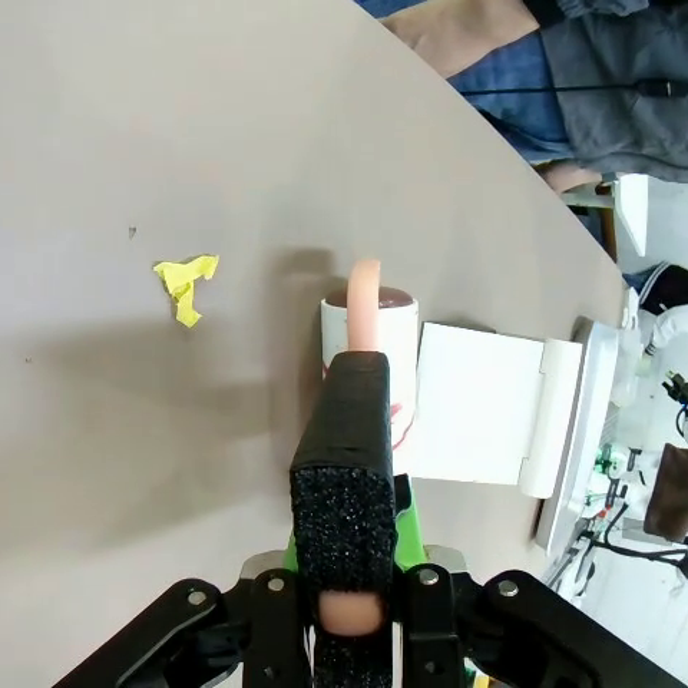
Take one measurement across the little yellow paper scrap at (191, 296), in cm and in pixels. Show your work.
Physical size ≈ 2.4 cm
Edges: (185, 261), (196, 323)
Apparent size = √((196 − 185)² + (323 − 261)²) = 63 px
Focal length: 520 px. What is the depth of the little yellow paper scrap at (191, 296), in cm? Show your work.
Depth = focal length × physical size / apparent size = 520 × 2.4 / 63 = 19.8 cm
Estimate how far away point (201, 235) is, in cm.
19.5
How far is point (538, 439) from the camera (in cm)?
32.8
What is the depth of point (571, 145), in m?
0.525
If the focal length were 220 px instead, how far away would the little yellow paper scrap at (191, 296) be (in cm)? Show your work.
Depth = focal length × physical size / apparent size = 220 × 2.4 / 63 = 8.4 cm
